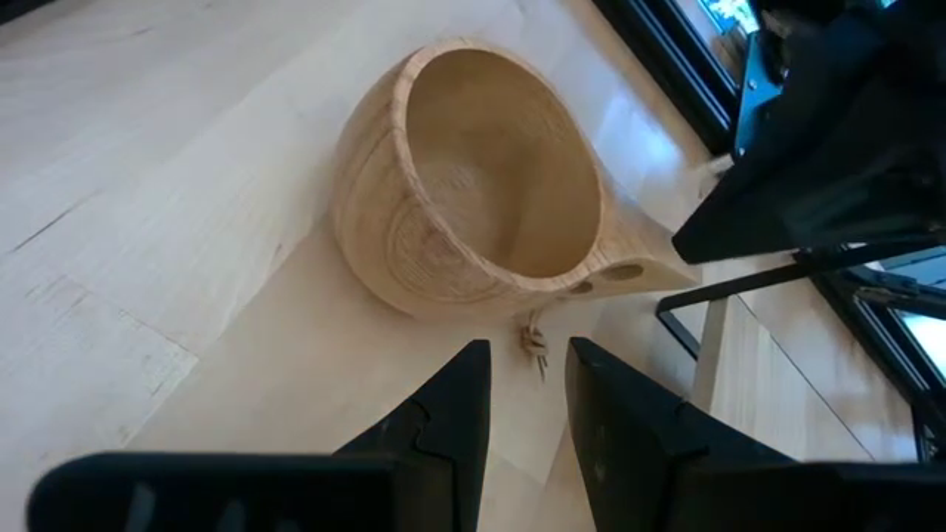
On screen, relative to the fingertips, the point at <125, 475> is lower.
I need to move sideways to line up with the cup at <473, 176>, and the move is 0.5 inches left.
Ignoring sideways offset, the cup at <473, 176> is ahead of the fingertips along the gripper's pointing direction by 4.5 inches.
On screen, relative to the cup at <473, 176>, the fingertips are lower.
